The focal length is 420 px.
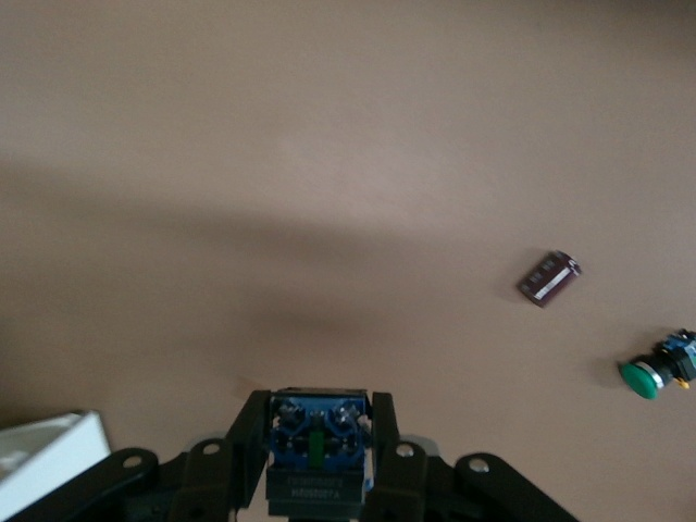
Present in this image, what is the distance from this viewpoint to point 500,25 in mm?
384

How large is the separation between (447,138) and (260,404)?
12.83 inches

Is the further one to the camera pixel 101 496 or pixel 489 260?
pixel 489 260

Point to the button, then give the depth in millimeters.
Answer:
(317,430), 145 millimeters

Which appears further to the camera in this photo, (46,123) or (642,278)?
(642,278)

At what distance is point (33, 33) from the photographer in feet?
1.25

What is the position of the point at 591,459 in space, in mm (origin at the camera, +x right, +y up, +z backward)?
(259, -212, -449)

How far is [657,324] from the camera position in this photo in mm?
427

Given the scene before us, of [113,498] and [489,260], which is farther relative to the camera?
[489,260]

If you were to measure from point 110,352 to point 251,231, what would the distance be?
193 mm

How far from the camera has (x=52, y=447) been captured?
1.202ft

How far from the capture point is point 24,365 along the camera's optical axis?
0.42m

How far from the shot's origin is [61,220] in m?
0.41

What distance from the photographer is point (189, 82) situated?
0.39 metres

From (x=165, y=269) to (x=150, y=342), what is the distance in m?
0.08

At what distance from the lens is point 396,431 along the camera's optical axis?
130mm

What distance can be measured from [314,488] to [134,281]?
345 mm

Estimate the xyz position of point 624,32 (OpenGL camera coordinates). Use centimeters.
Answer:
(25.3, 21.3, -38.6)
